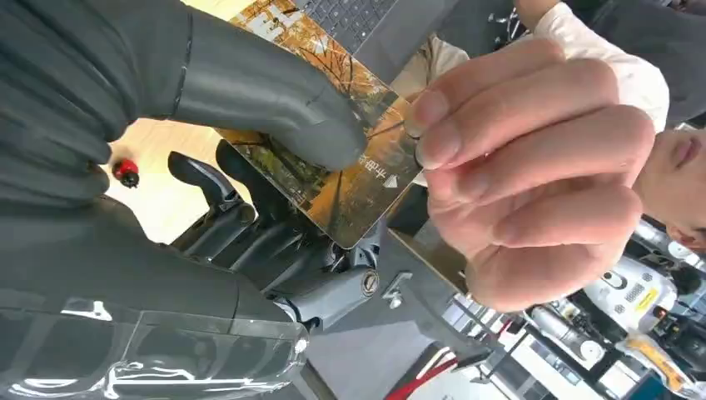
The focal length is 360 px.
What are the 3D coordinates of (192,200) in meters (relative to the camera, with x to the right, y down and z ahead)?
(-0.207, -0.003, 0.461)

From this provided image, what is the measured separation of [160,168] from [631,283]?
5.864 ft

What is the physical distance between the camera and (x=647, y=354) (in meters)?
1.442

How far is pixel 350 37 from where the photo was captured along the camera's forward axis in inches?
18.38

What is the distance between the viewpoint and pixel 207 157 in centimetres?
43.3

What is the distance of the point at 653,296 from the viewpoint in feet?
4.740

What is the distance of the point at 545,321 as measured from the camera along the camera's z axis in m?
1.623

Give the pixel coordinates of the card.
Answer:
[350, 178]

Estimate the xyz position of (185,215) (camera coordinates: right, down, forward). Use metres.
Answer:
(-0.220, 0.016, 0.468)

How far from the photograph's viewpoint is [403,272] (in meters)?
3.424

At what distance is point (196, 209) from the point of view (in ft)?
1.563

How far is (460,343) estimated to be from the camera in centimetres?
306.5
